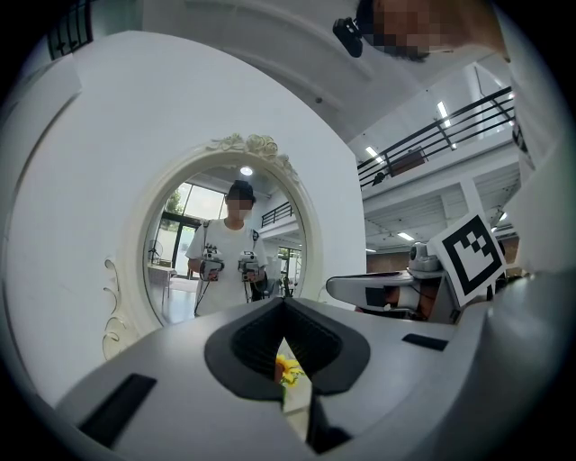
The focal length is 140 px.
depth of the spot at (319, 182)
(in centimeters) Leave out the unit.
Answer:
56
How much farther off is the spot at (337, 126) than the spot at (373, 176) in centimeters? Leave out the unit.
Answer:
60
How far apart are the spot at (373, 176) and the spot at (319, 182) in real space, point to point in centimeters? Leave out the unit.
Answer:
335
